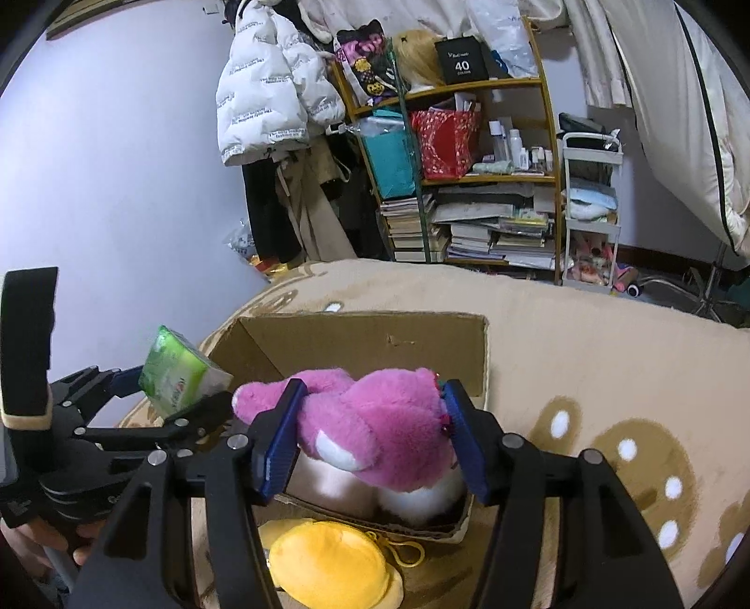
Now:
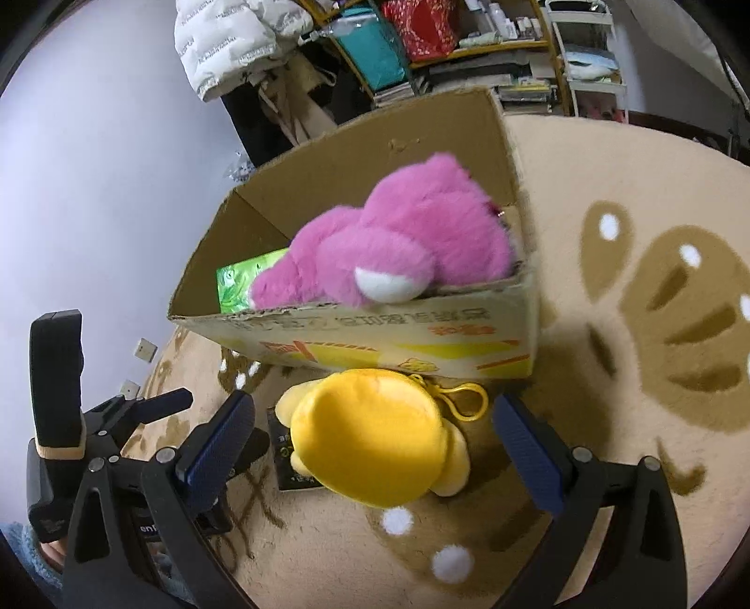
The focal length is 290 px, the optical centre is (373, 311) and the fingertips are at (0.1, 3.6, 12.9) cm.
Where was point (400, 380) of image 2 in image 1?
[358, 535]
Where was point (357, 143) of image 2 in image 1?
[360, 328]
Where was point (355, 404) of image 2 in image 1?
[323, 549]
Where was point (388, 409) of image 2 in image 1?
[347, 555]
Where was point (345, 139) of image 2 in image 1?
[350, 322]
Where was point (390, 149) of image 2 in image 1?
[387, 342]
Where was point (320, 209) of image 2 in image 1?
[318, 364]
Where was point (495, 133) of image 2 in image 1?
[480, 355]
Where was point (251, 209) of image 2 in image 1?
[251, 340]
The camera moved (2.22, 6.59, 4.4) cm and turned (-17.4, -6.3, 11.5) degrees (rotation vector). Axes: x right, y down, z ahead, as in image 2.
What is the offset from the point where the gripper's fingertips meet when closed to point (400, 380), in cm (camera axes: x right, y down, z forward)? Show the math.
In image 1: (358, 535)
Lens distortion: too large to triangulate
Estimated depth: about 15.6 cm
Right of the camera = (x - centre x) * depth / focal length = (400 - 373) * 15.6 / 290 = 1.5 cm
Down from the camera = (y - centre y) * depth / focal length = (380 - 311) * 15.6 / 290 = 3.7 cm
Offset = (right, down, depth) - fingertips = (1.5, 3.7, 15.6) - (0.1, 3.6, 12.9) = (1.4, 0.1, 2.7) cm
Between the fingers? no
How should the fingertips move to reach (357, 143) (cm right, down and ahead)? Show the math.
In image 1: (360, 328)
Lens distortion: too large to triangulate
Estimated depth: about 18.5 cm
Right of the camera: about -1.2 cm
Down from the camera: about -12.2 cm
Offset = (right, down, depth) - fingertips = (-1.2, -12.2, 18.5) - (0.1, 3.6, 12.9) = (-1.3, -15.8, 5.6) cm
Between the fingers? no
